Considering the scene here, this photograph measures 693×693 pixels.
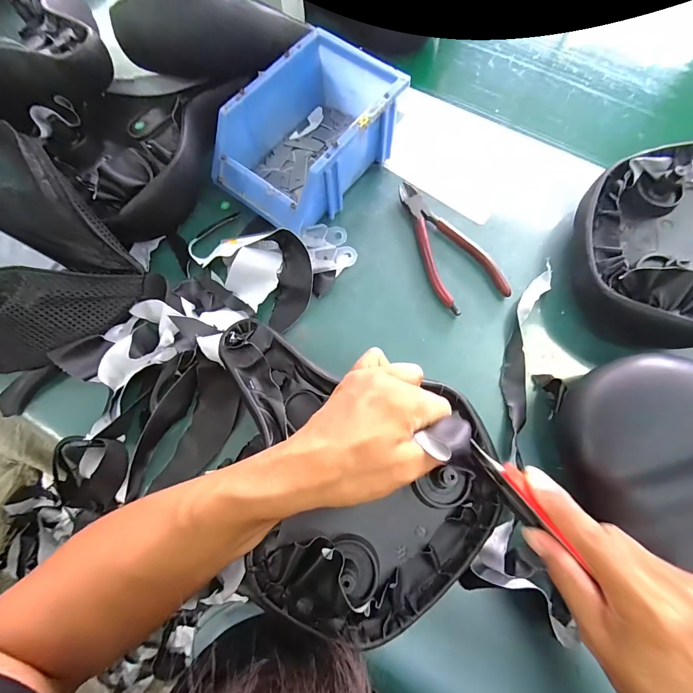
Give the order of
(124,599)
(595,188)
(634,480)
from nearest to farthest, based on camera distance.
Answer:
(124,599)
(634,480)
(595,188)

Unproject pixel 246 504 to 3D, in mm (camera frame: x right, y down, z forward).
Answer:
(-52, 83, 186)

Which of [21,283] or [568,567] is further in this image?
[21,283]

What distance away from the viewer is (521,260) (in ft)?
1.176

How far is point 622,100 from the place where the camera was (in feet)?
1.433

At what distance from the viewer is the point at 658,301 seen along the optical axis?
0.286 meters

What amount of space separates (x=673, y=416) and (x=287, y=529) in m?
0.274

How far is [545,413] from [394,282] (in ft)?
0.597

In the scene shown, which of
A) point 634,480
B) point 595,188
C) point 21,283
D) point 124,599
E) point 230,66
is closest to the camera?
point 124,599

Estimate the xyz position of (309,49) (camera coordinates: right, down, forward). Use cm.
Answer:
(-3.8, -30.4, 36.2)

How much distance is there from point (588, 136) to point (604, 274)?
0.734ft

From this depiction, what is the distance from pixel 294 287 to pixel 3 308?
23.4 cm

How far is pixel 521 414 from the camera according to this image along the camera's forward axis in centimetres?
31.2

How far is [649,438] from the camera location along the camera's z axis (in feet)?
0.810

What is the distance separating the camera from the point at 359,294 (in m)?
0.353

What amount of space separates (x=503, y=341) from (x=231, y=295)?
0.863ft

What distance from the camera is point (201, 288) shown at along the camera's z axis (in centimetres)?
34.6

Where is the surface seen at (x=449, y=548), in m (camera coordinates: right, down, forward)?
(0.073, 0.143, 0.252)

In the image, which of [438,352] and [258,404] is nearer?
[258,404]

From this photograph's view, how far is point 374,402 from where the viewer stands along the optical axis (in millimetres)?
197

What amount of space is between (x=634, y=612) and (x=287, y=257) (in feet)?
1.110

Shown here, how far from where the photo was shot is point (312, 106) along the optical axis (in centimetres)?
41.0

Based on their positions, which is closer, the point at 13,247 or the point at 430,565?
the point at 430,565
